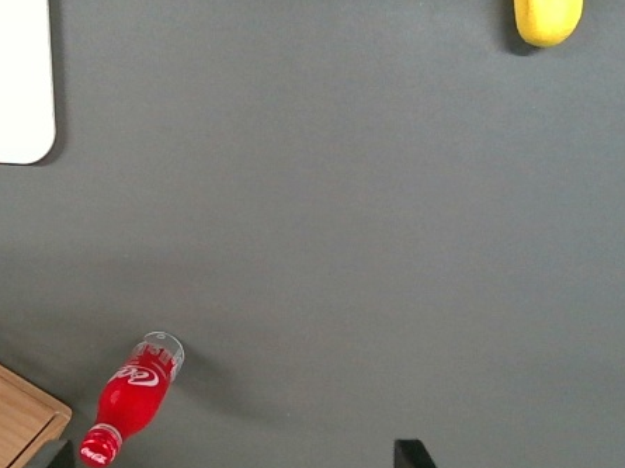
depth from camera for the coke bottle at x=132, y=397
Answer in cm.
The coke bottle at x=132, y=397 has a depth from the camera of 47.0 centimeters.

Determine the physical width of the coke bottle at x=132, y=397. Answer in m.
The real-world width of the coke bottle at x=132, y=397 is close to 0.051 meters.

